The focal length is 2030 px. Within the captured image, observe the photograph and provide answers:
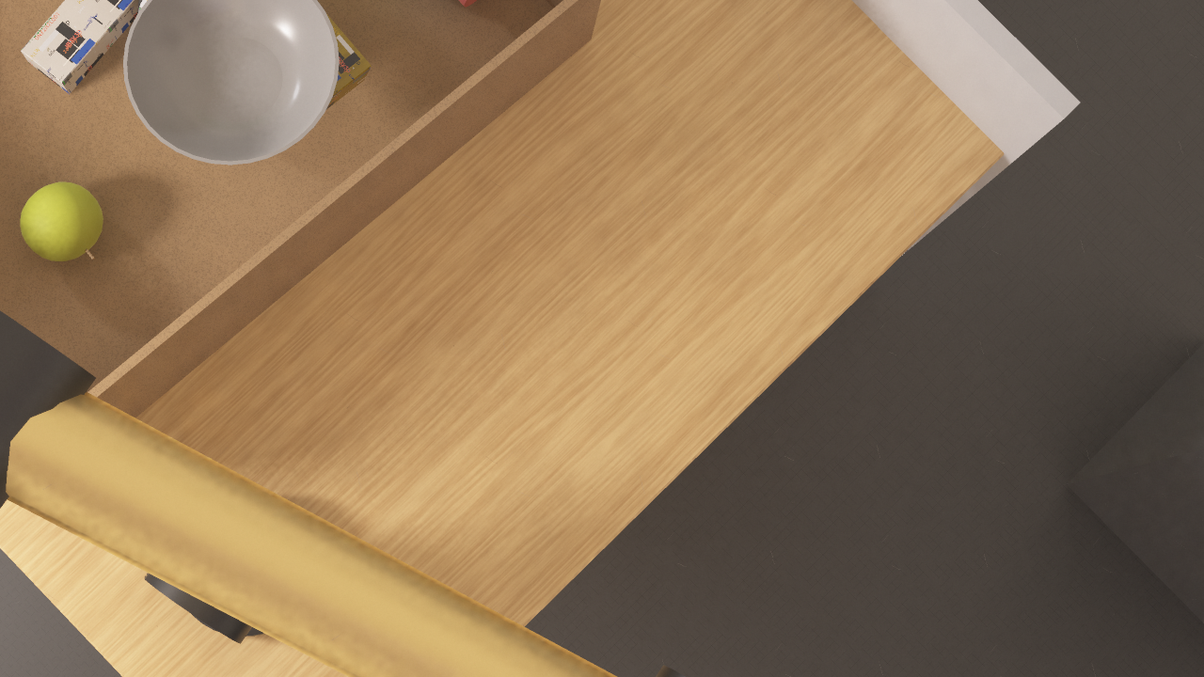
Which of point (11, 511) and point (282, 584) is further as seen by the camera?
point (11, 511)

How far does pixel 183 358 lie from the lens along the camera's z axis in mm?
1637

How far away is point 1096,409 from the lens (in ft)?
7.937

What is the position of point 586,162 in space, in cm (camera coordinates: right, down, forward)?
(-1.3, -15.3, 175.7)

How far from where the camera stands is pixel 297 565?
1053 mm

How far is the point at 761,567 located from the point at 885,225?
0.696 meters

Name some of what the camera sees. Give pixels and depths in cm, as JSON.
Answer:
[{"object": "bowl", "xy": [230, 74], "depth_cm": 162.2}]

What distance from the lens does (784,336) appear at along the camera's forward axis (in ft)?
5.733

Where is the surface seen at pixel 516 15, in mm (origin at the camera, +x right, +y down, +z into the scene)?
(-74, -282, 1768)

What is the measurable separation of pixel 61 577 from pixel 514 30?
60.1 cm

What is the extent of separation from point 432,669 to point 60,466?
0.219 metres

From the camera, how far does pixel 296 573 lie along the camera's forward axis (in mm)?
1052

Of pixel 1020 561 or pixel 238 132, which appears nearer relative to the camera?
pixel 238 132

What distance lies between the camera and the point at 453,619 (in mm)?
1079

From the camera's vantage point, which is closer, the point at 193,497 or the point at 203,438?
the point at 193,497

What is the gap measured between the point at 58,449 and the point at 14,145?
0.761 meters

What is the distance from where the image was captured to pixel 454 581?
5.555 feet

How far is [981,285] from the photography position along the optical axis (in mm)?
2431
